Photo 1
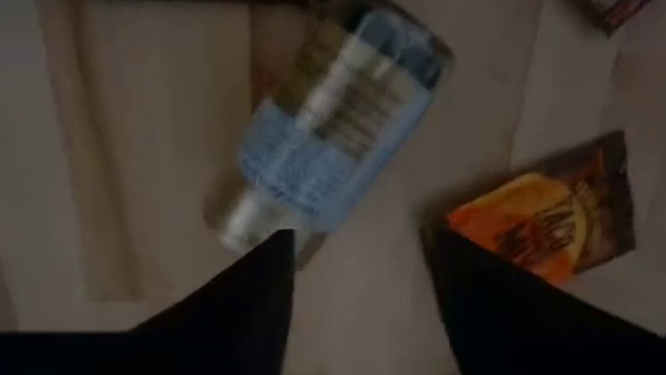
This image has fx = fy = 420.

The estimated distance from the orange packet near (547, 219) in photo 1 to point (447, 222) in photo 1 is 2.3 inches.
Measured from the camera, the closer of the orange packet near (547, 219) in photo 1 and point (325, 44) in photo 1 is point (325, 44) in photo 1.
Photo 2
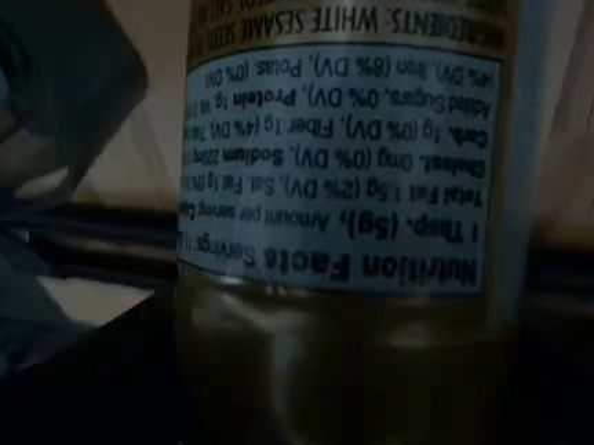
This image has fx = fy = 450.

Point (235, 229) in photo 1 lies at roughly 6.7 inches from the camera.
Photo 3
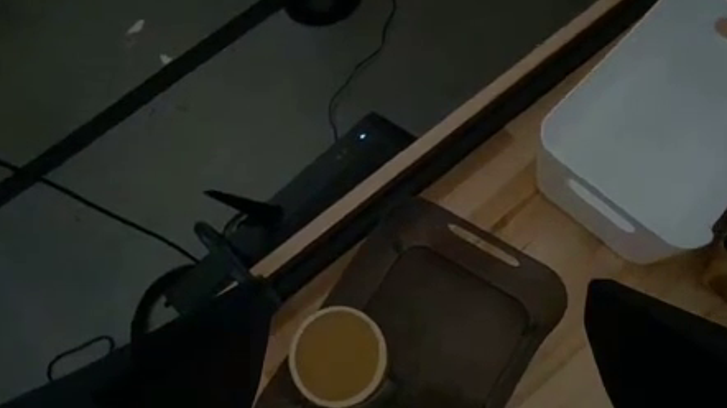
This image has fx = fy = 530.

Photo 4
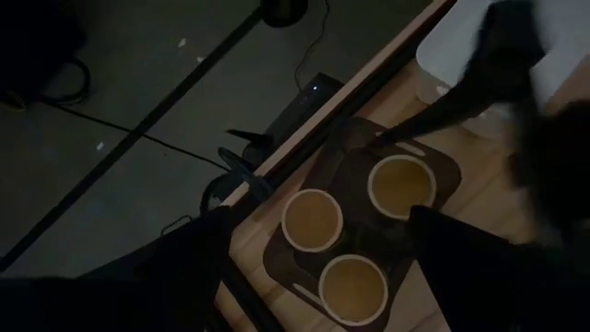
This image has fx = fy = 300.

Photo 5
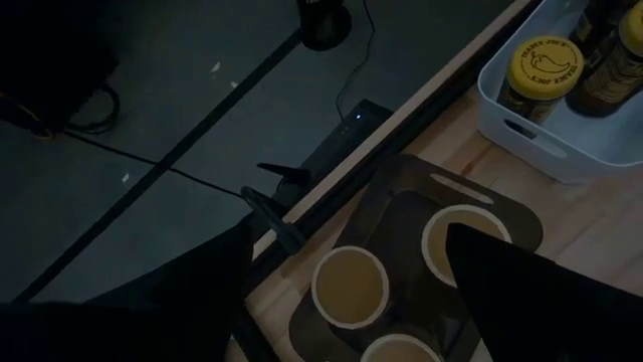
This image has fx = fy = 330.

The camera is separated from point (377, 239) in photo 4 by 13.9 inches.
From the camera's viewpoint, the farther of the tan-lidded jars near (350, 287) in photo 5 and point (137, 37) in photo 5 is point (137, 37) in photo 5.
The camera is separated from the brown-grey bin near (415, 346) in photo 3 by 16.4 inches.
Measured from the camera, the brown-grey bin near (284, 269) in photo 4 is 13.5 inches away.
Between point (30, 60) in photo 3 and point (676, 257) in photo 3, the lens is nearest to point (676, 257) in photo 3.
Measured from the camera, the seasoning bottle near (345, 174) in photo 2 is 2.4 inches away.
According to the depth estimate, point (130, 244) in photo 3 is 56.1 inches from the camera.
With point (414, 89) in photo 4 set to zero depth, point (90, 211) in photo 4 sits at 44.1 inches.
